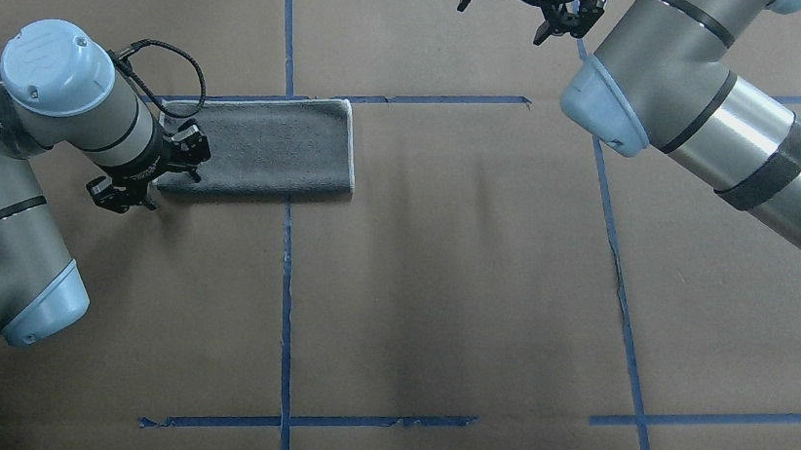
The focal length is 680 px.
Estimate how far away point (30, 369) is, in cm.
77.0
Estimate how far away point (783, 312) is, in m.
0.801
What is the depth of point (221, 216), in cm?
84.2
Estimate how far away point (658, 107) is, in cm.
49.8
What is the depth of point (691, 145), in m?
0.498
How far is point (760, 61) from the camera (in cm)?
92.5
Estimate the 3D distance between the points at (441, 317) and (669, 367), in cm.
26.7
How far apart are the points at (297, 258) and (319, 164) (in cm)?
12.2
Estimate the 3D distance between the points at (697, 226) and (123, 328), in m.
0.706
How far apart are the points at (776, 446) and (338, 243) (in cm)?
53.2
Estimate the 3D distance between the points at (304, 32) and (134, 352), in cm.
47.0
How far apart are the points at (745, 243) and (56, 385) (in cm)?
83.3
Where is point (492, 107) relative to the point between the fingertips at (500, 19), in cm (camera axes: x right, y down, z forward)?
3.1, 8.2, 14.2
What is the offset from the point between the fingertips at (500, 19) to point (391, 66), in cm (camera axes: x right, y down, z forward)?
-10.0, 2.5, 16.1
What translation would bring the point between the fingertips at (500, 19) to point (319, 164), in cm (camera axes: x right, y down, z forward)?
-19.9, 15.8, 9.9
